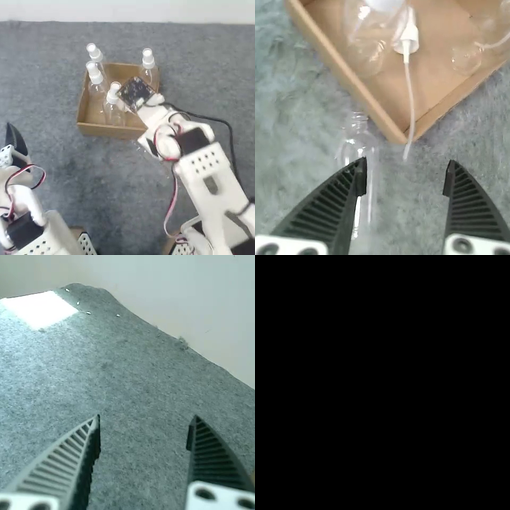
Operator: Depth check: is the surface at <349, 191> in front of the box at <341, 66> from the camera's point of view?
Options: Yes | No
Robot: Yes
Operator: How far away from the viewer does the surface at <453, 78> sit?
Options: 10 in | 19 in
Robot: 10 in
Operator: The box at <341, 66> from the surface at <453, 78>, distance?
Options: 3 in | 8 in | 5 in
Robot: 5 in
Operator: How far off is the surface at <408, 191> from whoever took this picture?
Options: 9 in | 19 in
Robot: 9 in
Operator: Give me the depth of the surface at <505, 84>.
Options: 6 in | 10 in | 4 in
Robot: 10 in
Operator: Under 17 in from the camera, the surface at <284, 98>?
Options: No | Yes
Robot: Yes
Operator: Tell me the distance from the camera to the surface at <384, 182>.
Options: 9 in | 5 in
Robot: 9 in
